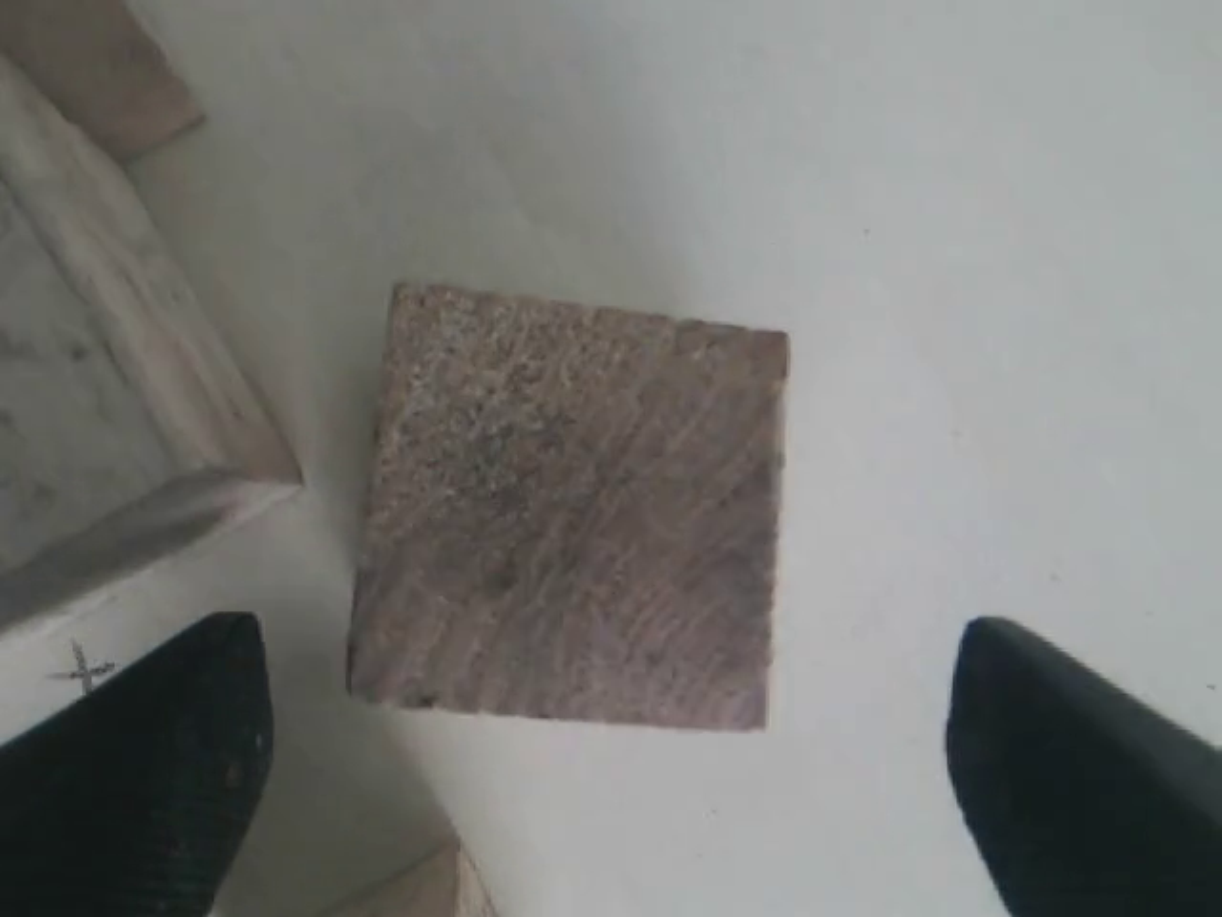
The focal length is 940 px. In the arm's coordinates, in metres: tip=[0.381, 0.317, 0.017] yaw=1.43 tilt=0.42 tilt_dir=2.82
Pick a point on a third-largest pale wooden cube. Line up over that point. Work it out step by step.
Third-largest pale wooden cube: at (575, 505)
Spot straight below the gripper: (604, 671)
Error right in the picture ≈ -0.005 m
Error up in the picture ≈ 0.022 m
Picture right, in the arm's axes = (cos(yaw), sin(yaw)) = (cos(1.43), sin(1.43)) = (0.140, 0.990)
Picture up, in the arm's axes = (-sin(yaw), cos(yaw)) = (-0.990, 0.140)
Move = error right × picture right + error up × picture up = -0.005 × (0.140, 0.990) + 0.022 × (-0.990, 0.140) = (-0.022, -0.002) m
Target = tip + move = (0.381, 0.317) + (-0.022, -0.002) = (0.359, 0.315) m
Length of the move = √((-0.022)² + (-0.002)²) = 0.022 m
Already lined up (within 0.02 m)? 0.022 ≥ 0.02, so no
